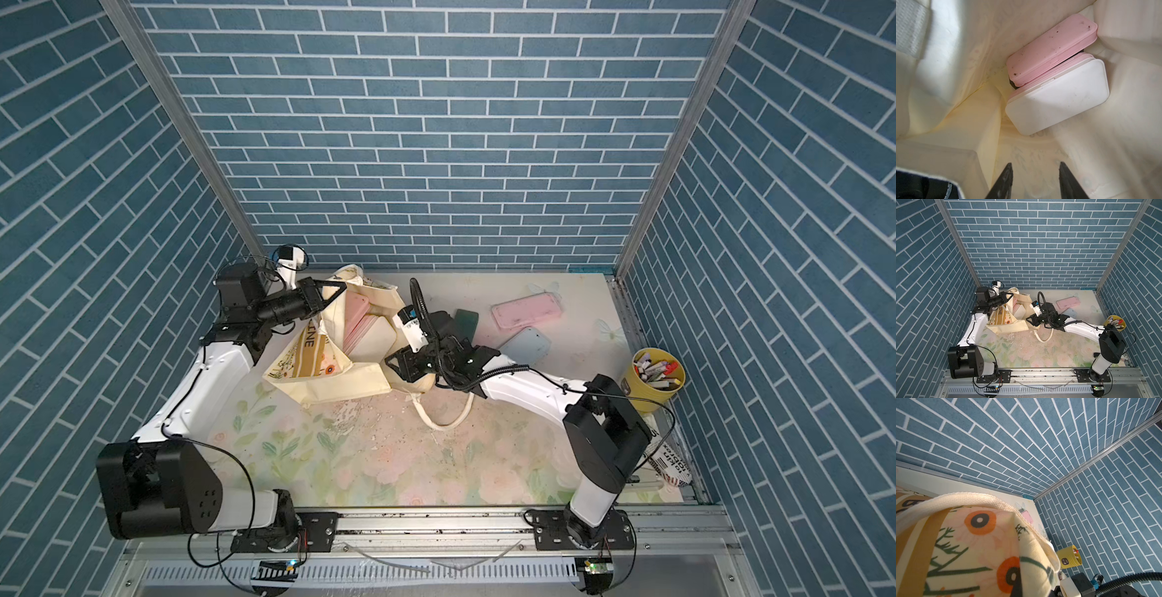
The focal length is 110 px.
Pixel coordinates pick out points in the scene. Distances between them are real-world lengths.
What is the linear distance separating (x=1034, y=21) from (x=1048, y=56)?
0.069 meters

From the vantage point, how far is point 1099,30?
0.209m

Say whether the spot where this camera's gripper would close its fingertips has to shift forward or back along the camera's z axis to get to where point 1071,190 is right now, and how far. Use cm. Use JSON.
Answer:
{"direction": "back", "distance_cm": 3.1}

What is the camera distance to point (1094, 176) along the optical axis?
0.179 m

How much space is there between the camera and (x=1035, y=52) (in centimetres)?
24.5

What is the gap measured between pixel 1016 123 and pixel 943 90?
14.7 centimetres

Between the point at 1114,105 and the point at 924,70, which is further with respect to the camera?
the point at 1114,105

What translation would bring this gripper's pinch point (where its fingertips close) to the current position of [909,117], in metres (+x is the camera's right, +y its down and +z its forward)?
(-0.111, -0.038, 0.009)

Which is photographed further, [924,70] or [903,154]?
[924,70]

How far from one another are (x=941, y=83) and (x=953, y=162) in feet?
0.239

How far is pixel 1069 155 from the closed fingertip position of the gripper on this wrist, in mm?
152

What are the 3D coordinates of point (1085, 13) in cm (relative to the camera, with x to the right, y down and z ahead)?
(12.3, -17.3, 24.3)

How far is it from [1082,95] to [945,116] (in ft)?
0.711

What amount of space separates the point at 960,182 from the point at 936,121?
72mm

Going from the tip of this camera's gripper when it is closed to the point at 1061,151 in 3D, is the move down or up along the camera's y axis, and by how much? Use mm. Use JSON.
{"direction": "down", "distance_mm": 48}

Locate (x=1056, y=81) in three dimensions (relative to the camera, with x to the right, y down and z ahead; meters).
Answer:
(0.050, -0.030, 0.203)

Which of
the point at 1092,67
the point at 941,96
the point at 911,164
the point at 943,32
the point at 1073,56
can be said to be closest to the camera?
the point at 911,164

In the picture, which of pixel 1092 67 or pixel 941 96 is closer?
pixel 941 96

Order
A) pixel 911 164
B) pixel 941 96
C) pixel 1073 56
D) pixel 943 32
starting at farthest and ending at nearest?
pixel 1073 56 > pixel 941 96 > pixel 943 32 > pixel 911 164

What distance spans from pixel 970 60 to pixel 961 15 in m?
0.044

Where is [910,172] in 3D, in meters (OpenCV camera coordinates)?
(-0.078, 0.044, 0.074)

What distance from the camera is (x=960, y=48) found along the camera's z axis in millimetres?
114

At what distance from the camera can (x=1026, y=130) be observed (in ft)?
0.807

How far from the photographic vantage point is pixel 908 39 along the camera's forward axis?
3.64 inches

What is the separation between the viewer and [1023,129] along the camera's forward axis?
9.66 inches

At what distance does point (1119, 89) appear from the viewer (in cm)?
20.2

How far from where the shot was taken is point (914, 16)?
0.090 m
